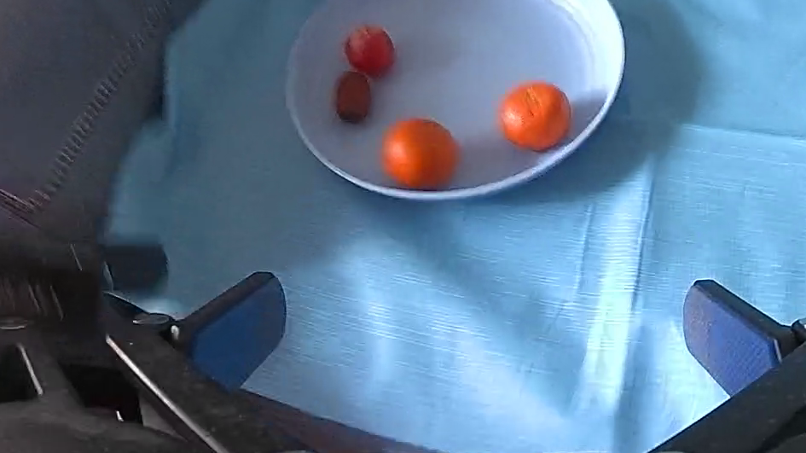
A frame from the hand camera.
* **grip width for the large orange near [536, 113] (inches):** 1.5
* **Distance (the large orange near [536, 113], the plate near [479, 17]) (inches):** 4.1
* **the plate distance to camera (inches):** 16.1
* **the red fruit near [370, 49] camera distance (inches):** 14.9
